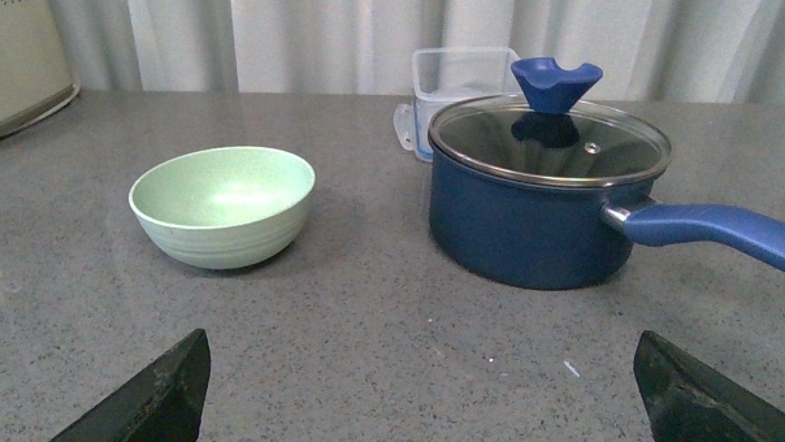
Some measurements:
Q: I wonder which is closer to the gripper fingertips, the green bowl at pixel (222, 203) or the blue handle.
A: The blue handle.
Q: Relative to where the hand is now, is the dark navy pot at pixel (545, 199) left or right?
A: Right.
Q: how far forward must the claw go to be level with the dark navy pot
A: About 21.2 cm.
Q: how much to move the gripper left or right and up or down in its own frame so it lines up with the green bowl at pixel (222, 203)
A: Left by 13.4 cm and down by 13.3 cm.
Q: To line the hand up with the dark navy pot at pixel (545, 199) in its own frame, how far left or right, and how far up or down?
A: Right by 10.1 cm and down by 7.7 cm.
